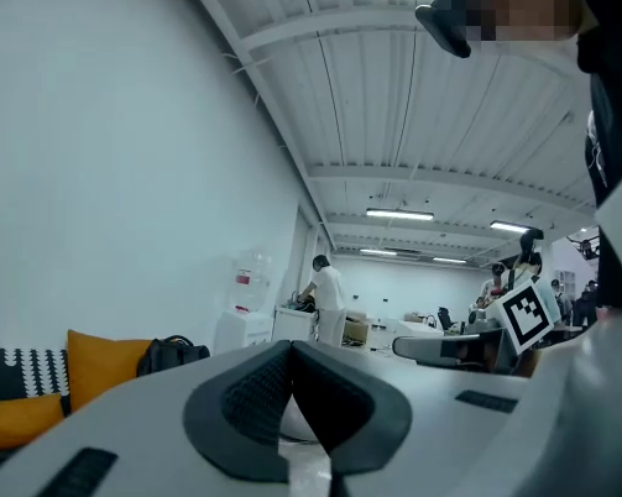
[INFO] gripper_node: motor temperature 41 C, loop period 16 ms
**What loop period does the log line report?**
The log line reports a loop period of 16 ms.

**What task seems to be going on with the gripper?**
The gripper seems to be held over a pale table, closed around or just above a whitish item.

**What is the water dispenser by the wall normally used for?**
Serving drinking water

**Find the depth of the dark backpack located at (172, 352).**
The dark backpack located at (172, 352) sits about 0.57 m away.

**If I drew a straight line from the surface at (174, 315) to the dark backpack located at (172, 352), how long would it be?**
~0.29 m

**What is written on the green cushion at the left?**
There is no green cushion at the left; the plain cushions there are orange-yellow.

